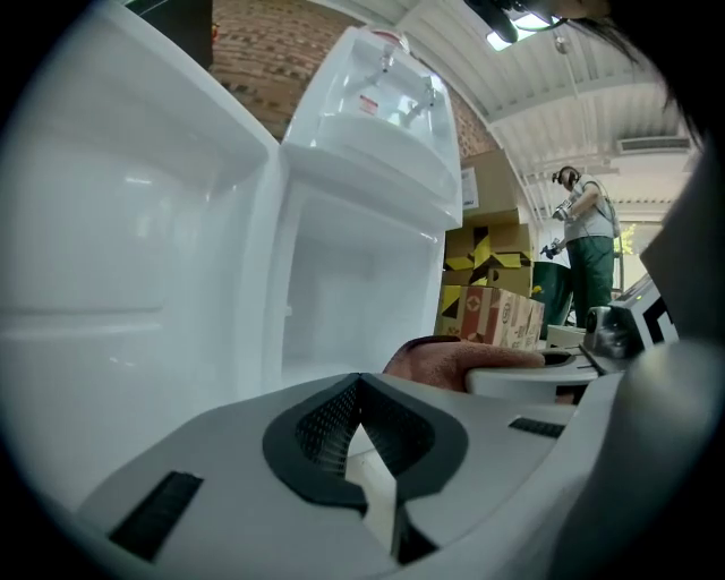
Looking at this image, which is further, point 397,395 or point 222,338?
point 222,338

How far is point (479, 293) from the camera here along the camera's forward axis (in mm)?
360

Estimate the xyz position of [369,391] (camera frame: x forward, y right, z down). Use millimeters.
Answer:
(90, 4, 60)

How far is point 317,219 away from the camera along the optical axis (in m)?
0.23

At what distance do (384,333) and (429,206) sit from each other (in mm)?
301

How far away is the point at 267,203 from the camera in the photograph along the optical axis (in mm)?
139

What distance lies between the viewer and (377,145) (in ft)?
0.53

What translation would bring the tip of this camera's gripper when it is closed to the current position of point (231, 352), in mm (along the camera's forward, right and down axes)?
(19, -128, 6)

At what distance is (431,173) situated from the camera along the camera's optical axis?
0.20 meters

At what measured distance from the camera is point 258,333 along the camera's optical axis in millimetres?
149

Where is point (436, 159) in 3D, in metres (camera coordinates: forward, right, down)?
(0.183, 0.098, -0.170)

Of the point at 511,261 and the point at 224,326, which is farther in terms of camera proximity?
the point at 511,261

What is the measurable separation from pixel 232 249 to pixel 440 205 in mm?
275

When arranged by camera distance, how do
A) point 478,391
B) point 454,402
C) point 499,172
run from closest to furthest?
1. point 454,402
2. point 478,391
3. point 499,172

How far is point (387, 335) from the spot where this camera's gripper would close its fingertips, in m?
0.31

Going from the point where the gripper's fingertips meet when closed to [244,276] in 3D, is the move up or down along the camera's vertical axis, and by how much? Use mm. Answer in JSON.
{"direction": "up", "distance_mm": 63}

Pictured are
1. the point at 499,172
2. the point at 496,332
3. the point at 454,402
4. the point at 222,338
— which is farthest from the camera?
the point at 499,172

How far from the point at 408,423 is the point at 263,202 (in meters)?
0.19

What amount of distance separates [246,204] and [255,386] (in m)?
0.18

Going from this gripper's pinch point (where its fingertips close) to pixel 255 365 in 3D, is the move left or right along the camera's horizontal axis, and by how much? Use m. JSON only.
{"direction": "left", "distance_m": 0.115}

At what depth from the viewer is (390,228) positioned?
0.830 feet

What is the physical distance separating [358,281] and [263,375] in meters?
0.29

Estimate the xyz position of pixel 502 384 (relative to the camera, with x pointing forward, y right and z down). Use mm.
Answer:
(88, 95, 66)

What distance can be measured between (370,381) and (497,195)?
61.6 centimetres

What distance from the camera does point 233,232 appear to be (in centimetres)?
12.7

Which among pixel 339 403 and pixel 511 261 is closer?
pixel 339 403

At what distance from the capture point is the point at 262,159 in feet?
0.40
